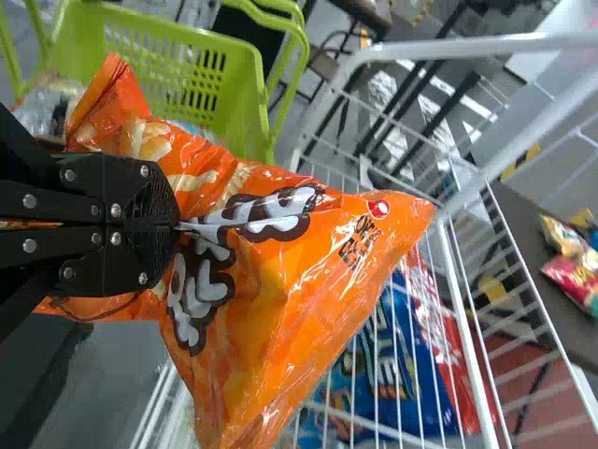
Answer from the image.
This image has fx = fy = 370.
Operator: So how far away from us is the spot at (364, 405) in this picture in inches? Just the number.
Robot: 15.5
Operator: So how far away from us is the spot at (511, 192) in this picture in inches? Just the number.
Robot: 54.9
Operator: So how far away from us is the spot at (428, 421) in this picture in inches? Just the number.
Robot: 14.4
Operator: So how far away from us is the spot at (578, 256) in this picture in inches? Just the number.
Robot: 44.3
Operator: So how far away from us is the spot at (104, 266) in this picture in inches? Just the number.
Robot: 5.1
